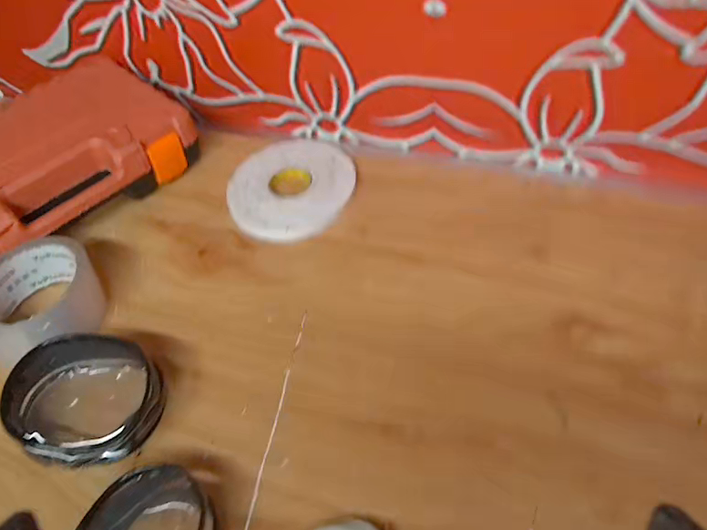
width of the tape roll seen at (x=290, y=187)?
0.122 m
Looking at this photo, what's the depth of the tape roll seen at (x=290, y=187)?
0.592 m
